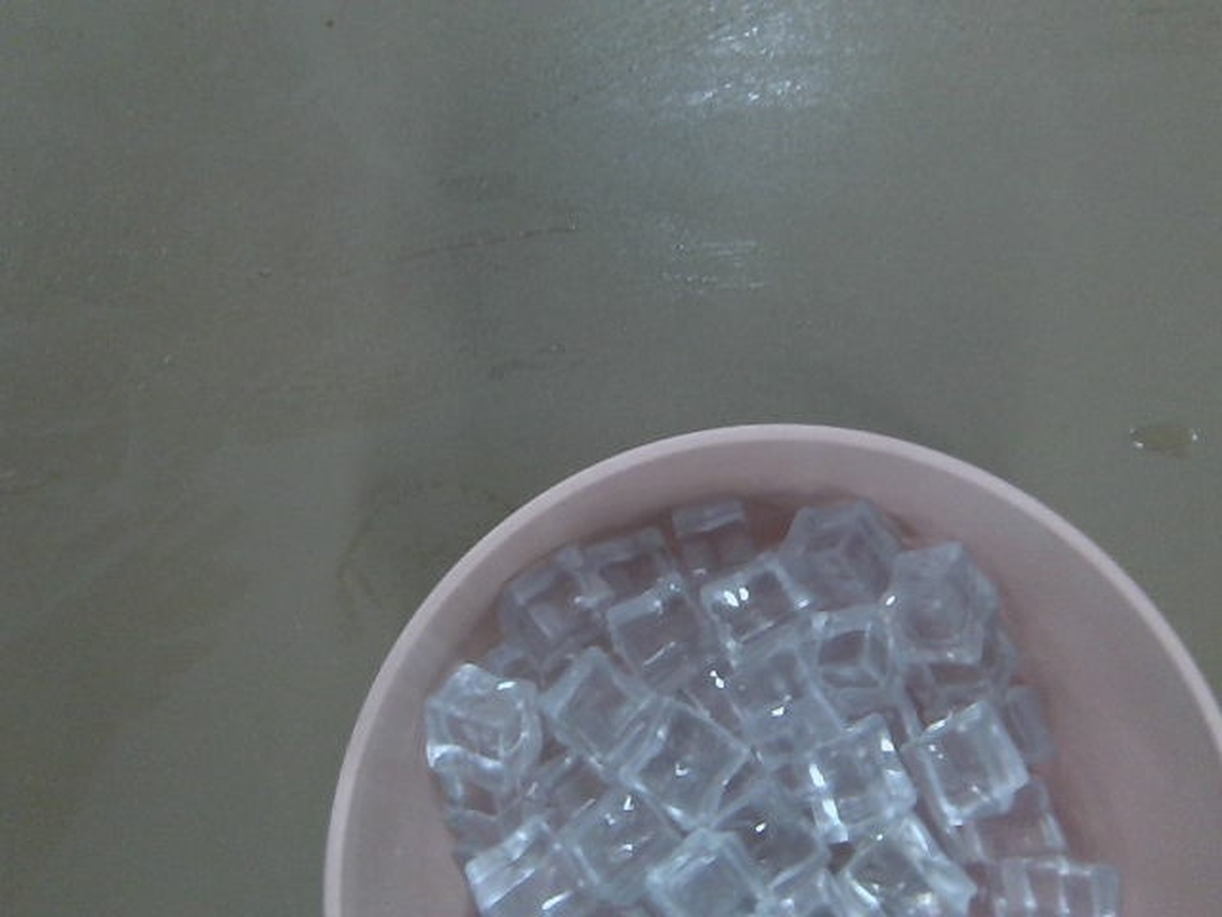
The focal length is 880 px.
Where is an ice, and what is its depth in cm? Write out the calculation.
Location: (965, 763)
Edge pixels: (942, 721), (990, 812)
Size in the image = √((990 − 942)² + (812 − 721)²) = 103 px
Physical size ≈ 2.5 cm
Depth = focal length × physical size ÷ size in the image = 880 × 2.5 ÷ 103 = 21.4 cm
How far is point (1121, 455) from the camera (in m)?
0.294
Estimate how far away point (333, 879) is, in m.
0.197
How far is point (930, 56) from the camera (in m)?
0.311
